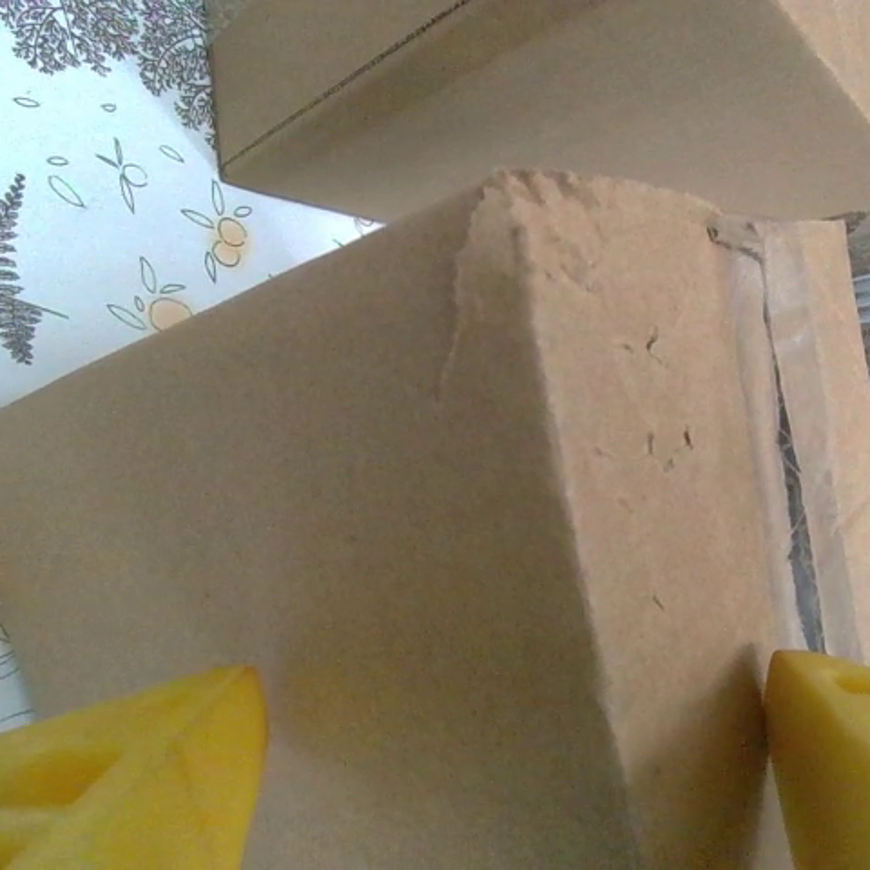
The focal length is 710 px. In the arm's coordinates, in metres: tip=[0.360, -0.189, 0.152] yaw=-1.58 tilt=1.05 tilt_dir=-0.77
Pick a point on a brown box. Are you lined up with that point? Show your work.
Brown box: at (763, 107)
Spot straight below the gripper: (507, 694)
Gap right in the image: about 0.106 m
Gap up in the image: about 0.147 m
Image right, in the arm's axes = (cos(yaw), sin(yaw)) = (cos(-1.58), sin(-1.58)) = (-0.009, -1.000)
Image up, in the arm's axes = (-sin(yaw), cos(yaw)) = (1.000, -0.009)
Move = gap right * image right + gap up * image up = 0.106 * (-0.009, -1.000) + 0.147 * (1.000, -0.009) = (0.146, -0.107) m
Target = tip + move = (0.360, -0.189) + (0.146, -0.107) = (0.506, -0.296) m
Length of the move = sqrt(0.146^2 + (-0.107)^2) = 0.181 m
Lined up (within 0.02 m)? 0.181 >= 0.02, so no
